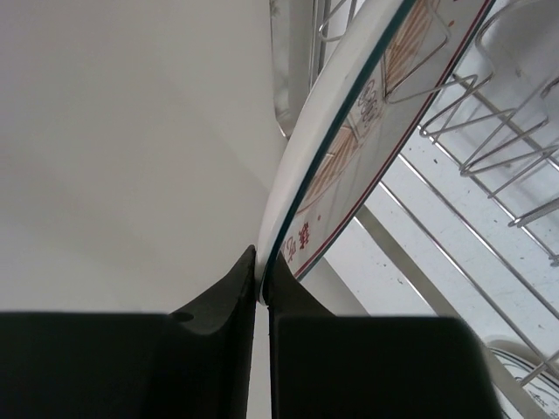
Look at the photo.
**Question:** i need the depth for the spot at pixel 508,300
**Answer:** 35.7cm

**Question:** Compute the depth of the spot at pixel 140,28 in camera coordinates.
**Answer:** 27.2cm

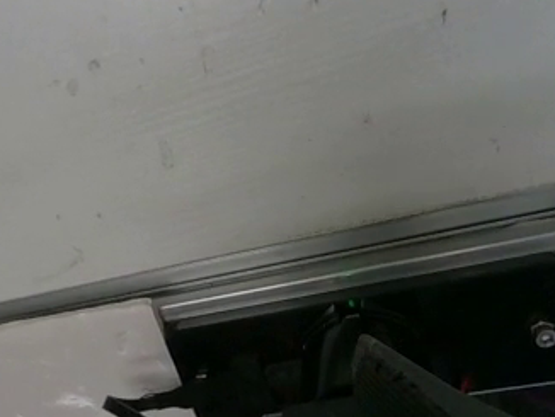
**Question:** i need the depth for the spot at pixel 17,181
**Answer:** 32.5cm

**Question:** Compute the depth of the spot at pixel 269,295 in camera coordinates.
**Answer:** 34.5cm

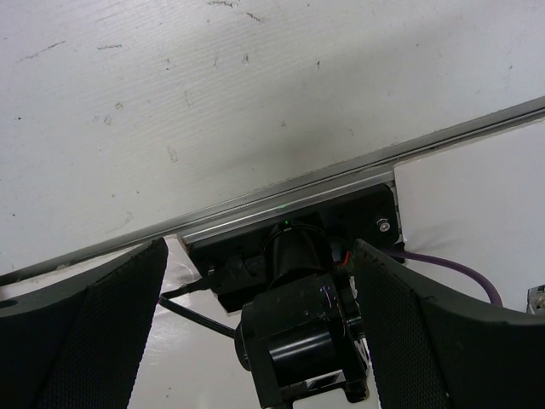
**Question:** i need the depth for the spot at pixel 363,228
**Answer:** 32.3cm

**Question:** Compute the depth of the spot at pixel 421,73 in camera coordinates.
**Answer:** 24.8cm

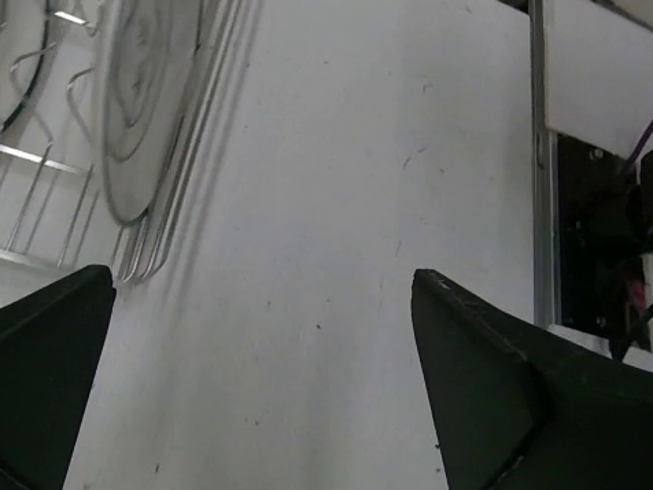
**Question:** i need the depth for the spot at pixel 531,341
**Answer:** 9.6cm

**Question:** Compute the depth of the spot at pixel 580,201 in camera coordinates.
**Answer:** 55.3cm

